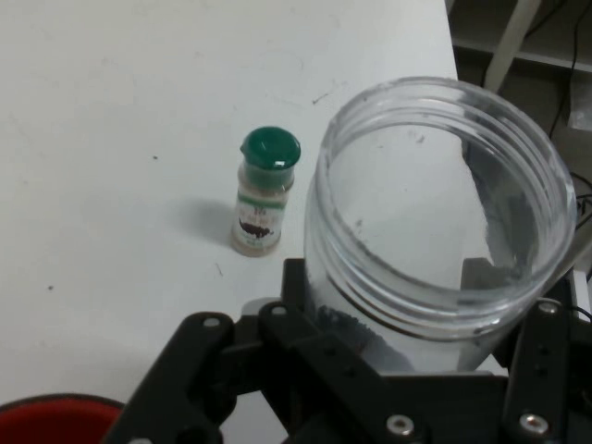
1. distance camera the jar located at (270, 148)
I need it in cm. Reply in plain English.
In this image, the depth of the jar located at (270, 148) is roughly 34.9 cm.
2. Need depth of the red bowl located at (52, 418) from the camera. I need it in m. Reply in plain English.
From where the picture was taken, the red bowl located at (52, 418) is about 0.282 m away.
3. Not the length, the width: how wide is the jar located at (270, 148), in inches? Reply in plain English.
The width across the jar located at (270, 148) works out to 1.3 in.
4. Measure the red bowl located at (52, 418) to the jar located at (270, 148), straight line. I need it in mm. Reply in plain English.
The distance of the red bowl located at (52, 418) from the jar located at (270, 148) is about 191 mm.
